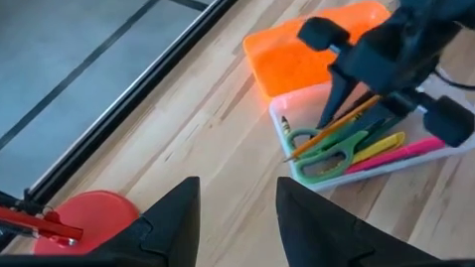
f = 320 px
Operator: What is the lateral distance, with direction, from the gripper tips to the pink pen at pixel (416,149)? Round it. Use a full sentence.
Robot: The arm's lateral step to align the jaws with the pink pen at pixel (416,149) is 23 centimeters to the right.
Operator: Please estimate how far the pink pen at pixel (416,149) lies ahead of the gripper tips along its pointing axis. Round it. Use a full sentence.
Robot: The forward offset of the pink pen at pixel (416,149) from the gripper's fingertips along the gripper's axis is 25 centimeters.
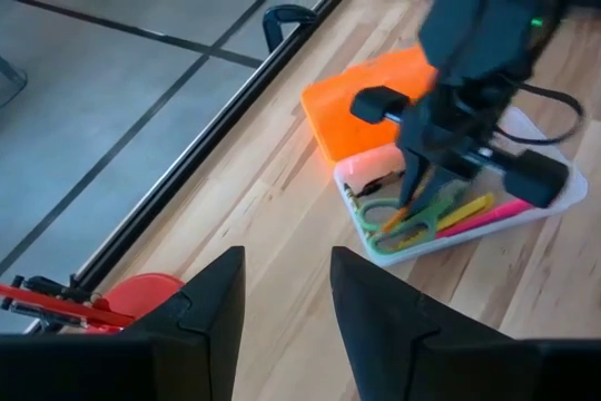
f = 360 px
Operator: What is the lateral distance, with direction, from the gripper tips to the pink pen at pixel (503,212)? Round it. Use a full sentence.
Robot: The arm's lateral step to align the jaws with the pink pen at pixel (503,212) is 24 centimeters to the right.
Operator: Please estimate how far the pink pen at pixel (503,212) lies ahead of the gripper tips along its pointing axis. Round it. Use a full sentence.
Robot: The forward offset of the pink pen at pixel (503,212) from the gripper's fingertips along the gripper's axis is 24 centimeters.
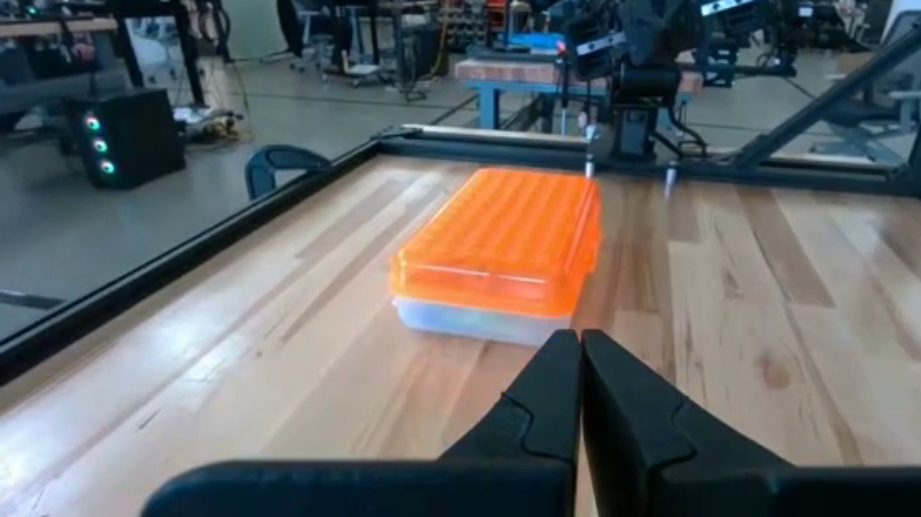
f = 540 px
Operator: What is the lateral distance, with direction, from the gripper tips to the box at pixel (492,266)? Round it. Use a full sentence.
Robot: The arm's lateral step to align the jaws with the box at pixel (492,266) is 4 centimeters to the left.
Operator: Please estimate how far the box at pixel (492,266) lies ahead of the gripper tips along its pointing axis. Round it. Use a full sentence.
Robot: The forward offset of the box at pixel (492,266) from the gripper's fingertips along the gripper's axis is 24 centimeters.
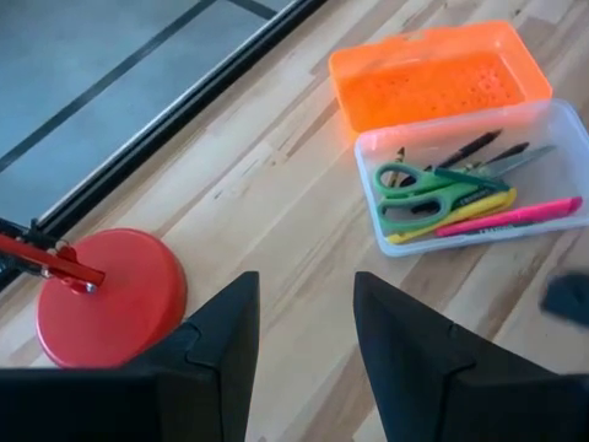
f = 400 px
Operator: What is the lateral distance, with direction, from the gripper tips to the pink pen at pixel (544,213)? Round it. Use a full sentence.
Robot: The arm's lateral step to align the jaws with the pink pen at pixel (544,213) is 24 centimeters to the right.
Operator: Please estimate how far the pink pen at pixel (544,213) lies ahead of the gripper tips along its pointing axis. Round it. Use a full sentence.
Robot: The forward offset of the pink pen at pixel (544,213) from the gripper's fingertips along the gripper's axis is 26 centimeters.
